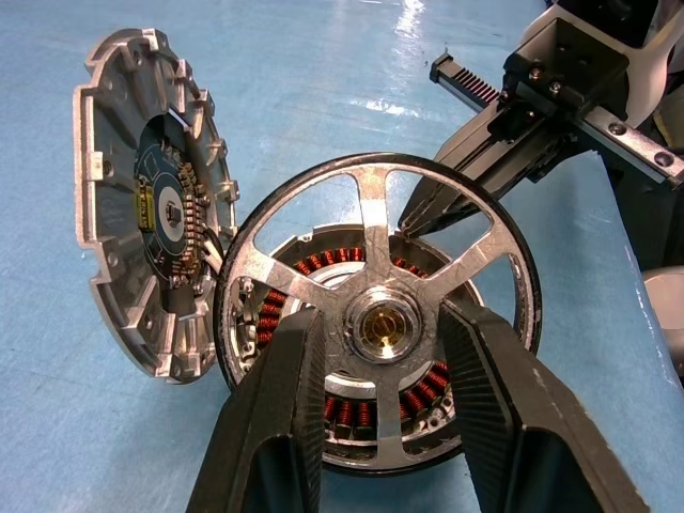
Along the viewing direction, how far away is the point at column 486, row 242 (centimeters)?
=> 10.1 cm
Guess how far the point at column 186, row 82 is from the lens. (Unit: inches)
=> 4.7 in
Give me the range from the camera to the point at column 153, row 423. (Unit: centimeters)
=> 15.6 cm
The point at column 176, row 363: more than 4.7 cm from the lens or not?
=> yes
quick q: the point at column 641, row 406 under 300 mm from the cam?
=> yes
